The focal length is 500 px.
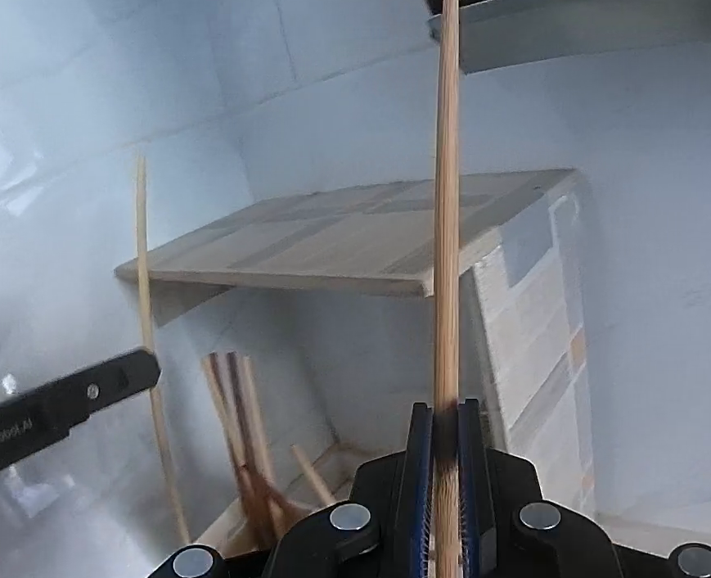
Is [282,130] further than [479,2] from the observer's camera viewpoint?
Yes

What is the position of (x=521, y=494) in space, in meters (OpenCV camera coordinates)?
(0.029, 0.038, 0.083)

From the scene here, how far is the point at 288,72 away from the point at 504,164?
17.2 centimetres

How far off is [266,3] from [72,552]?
16.46 inches

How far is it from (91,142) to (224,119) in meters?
0.117

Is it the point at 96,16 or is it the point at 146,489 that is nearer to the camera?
the point at 96,16

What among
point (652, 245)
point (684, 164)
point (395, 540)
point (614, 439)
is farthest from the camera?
point (614, 439)

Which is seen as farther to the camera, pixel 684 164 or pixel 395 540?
pixel 684 164

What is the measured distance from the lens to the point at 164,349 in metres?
0.363

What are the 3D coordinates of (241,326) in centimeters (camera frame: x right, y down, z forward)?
(-9.6, 3.0, 41.5)

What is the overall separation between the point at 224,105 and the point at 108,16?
5.01 inches

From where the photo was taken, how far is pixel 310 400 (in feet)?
1.550

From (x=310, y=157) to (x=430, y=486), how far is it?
288mm

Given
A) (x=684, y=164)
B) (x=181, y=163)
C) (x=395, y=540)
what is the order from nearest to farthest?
(x=395, y=540) < (x=684, y=164) < (x=181, y=163)

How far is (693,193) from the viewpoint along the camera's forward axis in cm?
18.8

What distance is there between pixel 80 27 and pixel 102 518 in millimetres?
353

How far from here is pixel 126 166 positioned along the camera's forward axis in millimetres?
332

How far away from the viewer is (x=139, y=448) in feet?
1.132

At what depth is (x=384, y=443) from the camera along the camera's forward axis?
0.438m

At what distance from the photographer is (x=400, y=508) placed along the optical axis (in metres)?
0.083

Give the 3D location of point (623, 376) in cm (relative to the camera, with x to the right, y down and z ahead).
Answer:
(14.9, 4.9, 25.1)

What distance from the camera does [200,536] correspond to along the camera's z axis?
374 mm

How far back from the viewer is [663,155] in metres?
0.192
